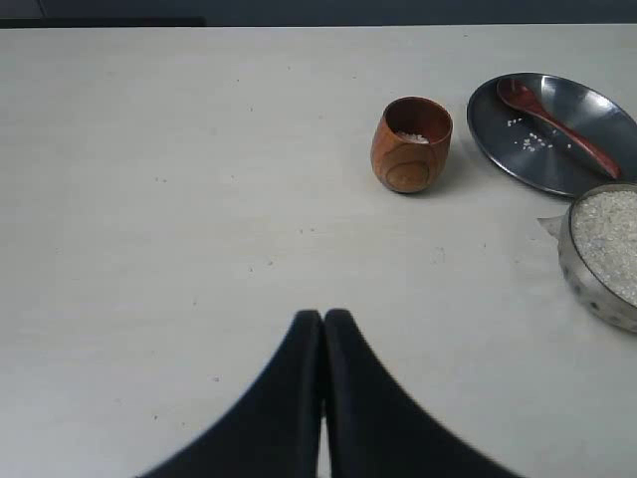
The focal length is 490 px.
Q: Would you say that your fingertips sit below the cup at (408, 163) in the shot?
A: yes
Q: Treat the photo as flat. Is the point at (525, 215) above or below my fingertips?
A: above
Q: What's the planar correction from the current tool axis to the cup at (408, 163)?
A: right 84 mm and down 42 mm
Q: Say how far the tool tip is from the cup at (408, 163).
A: approximately 357 mm
